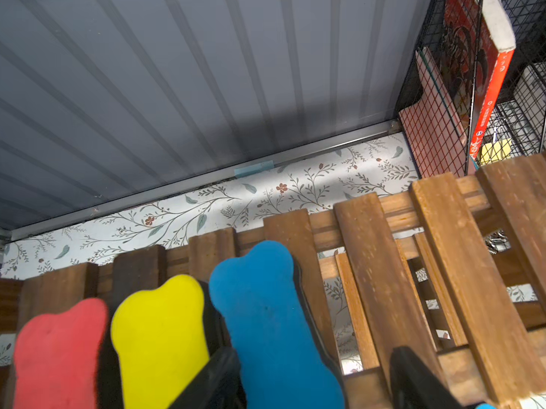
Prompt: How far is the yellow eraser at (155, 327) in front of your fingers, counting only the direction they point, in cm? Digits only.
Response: 0.9

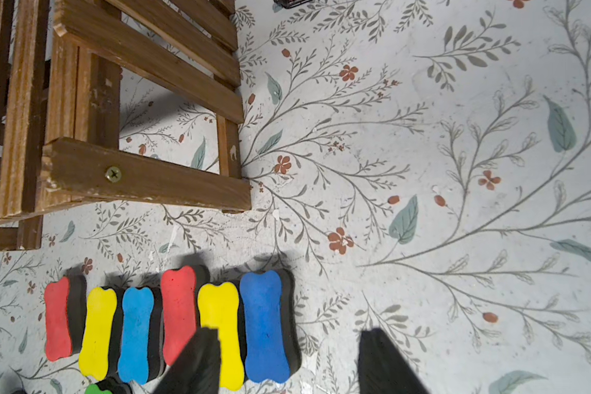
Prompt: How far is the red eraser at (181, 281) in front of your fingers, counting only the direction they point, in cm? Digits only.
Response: 15.3

